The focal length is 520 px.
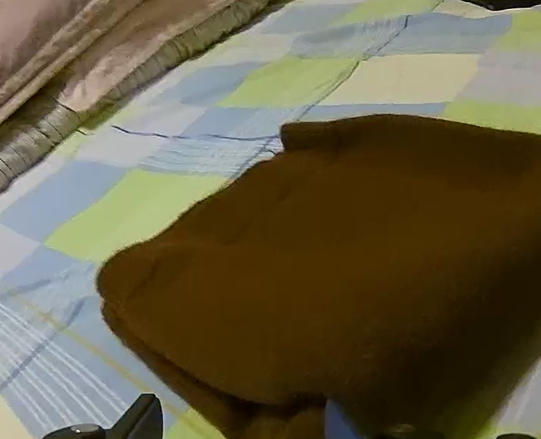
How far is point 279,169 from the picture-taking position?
0.374 m

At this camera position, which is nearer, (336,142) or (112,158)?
(336,142)

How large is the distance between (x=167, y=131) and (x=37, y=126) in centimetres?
25.5

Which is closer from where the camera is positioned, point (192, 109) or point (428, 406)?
point (428, 406)

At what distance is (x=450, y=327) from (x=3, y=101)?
2.424ft

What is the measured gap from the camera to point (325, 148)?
1.219 ft

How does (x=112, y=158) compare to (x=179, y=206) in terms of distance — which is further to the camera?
(x=112, y=158)

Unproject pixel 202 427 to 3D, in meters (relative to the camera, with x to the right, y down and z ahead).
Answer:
(-0.034, 0.104, 0.242)

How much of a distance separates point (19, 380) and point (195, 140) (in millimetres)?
336

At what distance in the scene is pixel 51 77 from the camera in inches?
29.41

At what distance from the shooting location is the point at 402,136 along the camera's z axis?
1.083 feet

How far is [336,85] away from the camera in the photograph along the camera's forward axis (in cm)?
56.8

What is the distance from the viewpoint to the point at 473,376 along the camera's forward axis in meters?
0.203

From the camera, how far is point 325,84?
582 mm

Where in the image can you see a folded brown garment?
[353,267]

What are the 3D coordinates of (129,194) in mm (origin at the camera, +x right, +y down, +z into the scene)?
(-146, -28, 526)

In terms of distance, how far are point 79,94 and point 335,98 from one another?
17.52 inches

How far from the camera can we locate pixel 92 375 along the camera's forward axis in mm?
308
